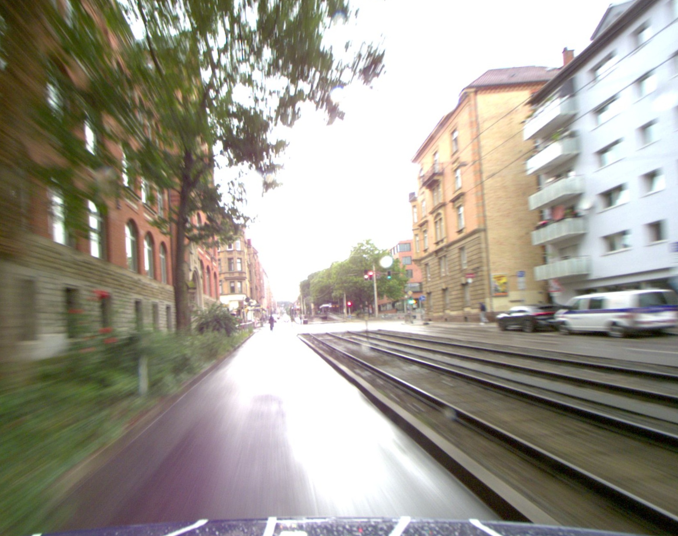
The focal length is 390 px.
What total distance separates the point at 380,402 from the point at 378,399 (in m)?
0.35

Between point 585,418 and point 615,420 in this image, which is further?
point 615,420

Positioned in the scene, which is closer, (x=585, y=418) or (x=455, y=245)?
(x=585, y=418)

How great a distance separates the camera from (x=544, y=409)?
29.8ft

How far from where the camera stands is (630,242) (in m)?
26.7

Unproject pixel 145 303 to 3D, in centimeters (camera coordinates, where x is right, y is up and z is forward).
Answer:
(-1073, -192, 2021)

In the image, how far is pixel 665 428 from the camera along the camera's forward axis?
7.76m

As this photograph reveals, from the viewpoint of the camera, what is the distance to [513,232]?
36.4 meters

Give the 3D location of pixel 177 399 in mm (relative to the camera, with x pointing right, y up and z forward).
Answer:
(-2794, -2243, 6168)

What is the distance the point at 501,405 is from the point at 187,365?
738cm

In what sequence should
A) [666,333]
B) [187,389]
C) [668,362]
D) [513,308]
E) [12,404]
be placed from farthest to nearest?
[513,308] → [666,333] → [668,362] → [187,389] → [12,404]

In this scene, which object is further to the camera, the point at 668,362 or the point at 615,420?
the point at 668,362

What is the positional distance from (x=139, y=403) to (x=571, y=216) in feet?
105

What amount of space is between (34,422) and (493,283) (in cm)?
3521

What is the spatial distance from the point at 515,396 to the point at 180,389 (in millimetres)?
8024

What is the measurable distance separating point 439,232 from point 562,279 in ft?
50.9

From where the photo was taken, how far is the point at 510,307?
3534 centimetres

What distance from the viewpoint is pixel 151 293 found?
69.6 ft

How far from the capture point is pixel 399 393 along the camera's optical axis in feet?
38.7

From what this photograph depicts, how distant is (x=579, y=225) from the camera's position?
29.4 meters

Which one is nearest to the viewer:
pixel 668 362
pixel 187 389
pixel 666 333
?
pixel 187 389

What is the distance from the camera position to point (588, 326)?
2029cm

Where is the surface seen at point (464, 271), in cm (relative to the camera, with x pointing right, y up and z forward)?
(1115, -59, 3947)
